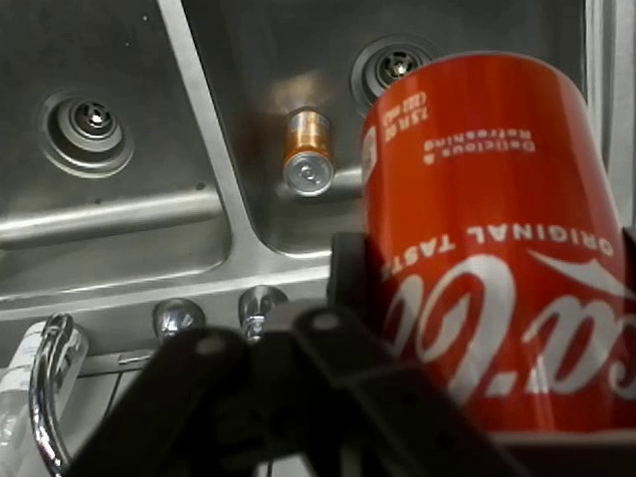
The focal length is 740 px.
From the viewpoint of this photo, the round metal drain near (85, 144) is 89.3 cm away.
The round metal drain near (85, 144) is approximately 10.0 cm in width.
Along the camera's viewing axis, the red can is 12.9 cm out.
